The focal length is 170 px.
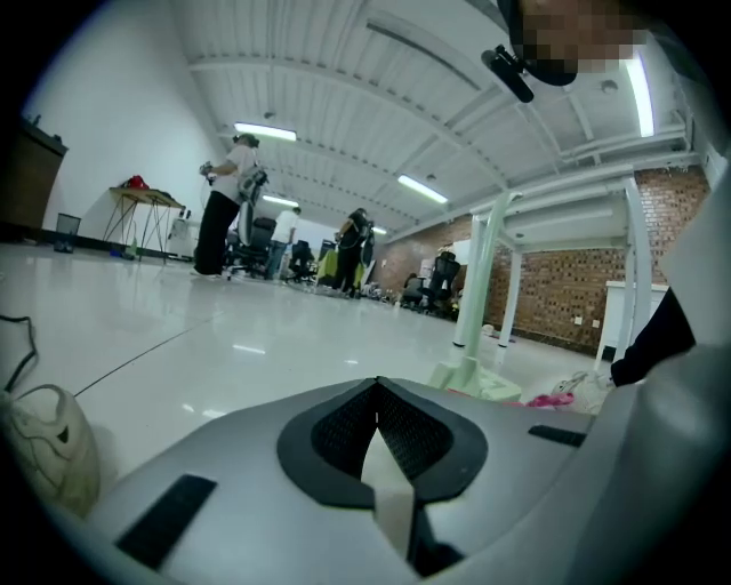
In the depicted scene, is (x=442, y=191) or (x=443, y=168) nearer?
(x=443, y=168)

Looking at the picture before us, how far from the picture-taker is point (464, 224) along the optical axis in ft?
11.652

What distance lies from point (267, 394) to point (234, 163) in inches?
81.12

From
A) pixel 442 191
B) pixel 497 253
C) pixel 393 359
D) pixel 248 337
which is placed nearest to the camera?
pixel 248 337

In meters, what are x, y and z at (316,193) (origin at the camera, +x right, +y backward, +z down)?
(-1.751, -4.894, -3.146)

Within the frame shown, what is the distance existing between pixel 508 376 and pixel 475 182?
3.987m

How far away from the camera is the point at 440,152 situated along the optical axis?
98.39 inches

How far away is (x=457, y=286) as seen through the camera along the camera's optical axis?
9.891ft

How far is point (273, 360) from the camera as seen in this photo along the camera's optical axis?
314mm

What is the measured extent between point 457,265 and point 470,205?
189.2 cm

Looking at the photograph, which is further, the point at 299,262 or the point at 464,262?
the point at 299,262

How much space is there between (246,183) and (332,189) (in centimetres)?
372.2

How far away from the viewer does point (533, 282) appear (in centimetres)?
207.7

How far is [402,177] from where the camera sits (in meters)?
2.974

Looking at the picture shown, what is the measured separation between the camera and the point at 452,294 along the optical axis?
2954 millimetres

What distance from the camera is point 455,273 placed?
278.6 centimetres

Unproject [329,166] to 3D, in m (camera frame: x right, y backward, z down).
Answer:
(-1.017, -3.507, -3.012)

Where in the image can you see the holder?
(475, 378)
